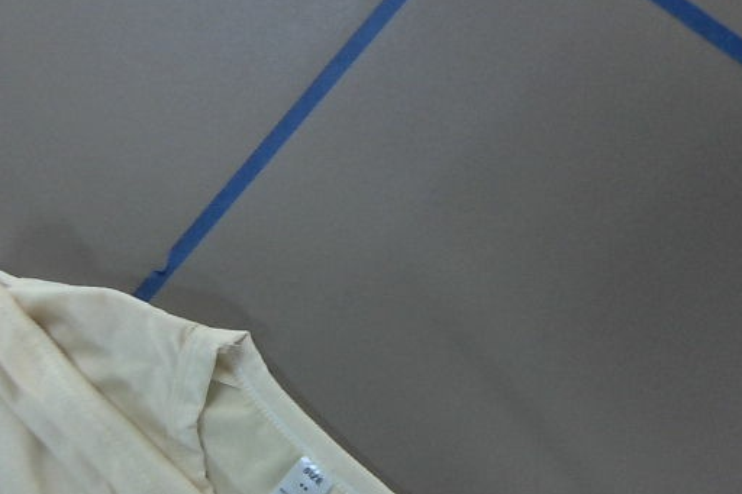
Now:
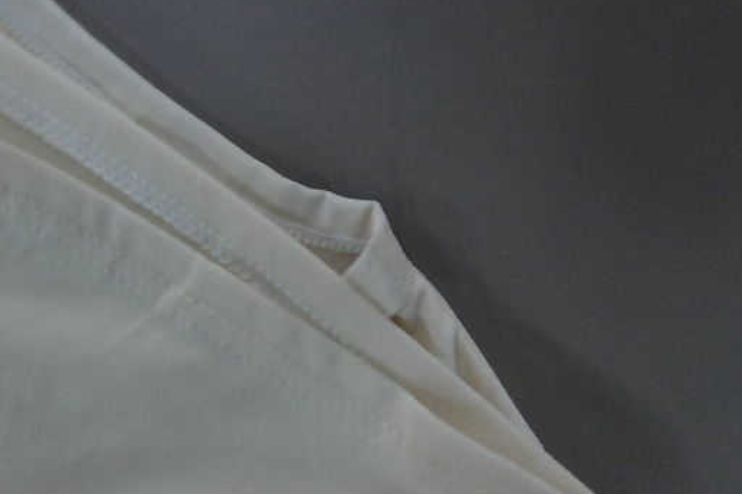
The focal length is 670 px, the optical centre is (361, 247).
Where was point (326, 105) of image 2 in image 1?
[448, 469]
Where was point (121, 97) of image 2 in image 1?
[322, 456]
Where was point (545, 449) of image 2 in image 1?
out of view
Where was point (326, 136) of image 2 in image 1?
[447, 490]
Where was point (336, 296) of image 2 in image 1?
out of view
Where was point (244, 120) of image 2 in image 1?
[396, 475]
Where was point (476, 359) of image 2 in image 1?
out of view
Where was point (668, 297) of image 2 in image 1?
out of view
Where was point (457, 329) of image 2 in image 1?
out of view
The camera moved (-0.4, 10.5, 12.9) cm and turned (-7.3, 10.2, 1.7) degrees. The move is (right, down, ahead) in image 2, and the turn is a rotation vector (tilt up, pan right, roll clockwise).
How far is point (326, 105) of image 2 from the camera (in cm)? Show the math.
Match in image 1: (448, 469)
Lens distortion: small
Without the rotation = (448, 469) rotated by (7.3, -10.2, -1.7) degrees = (332, 375)
Shift in y = 375 - 105 = 270 px
Pixels from centre = 375 - 247 = 128 px
Depth = (focal length · move down - pixels from centre · move ahead) / shift = (670 · 10.5 - 128 · 12.9) / 270 = (7035 - 1651.2) / 270 = 5383.8 / 270 = 19.9 cm
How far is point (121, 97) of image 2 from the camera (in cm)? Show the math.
Match in image 1: (322, 456)
Lens distortion: small
Without the rotation = (322, 456) rotated by (7.3, -10.2, -1.7) degrees = (208, 372)
Shift in y = 372 - 97 = 275 px
Pixels from centre = 372 - 247 = 125 px
Depth = (focal length · move down - pixels from centre · move ahead) / shift = (670 · 10.5 - 125 · 12.9) / 275 = (7035 - 1612.5) / 275 = 5422.5 / 275 = 19.7 cm
